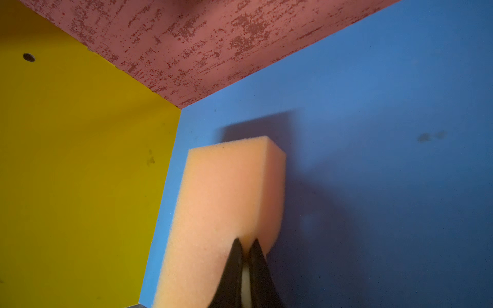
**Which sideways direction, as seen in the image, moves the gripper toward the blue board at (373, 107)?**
right

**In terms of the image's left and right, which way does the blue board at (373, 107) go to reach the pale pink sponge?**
left

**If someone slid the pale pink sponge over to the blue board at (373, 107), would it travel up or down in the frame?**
up

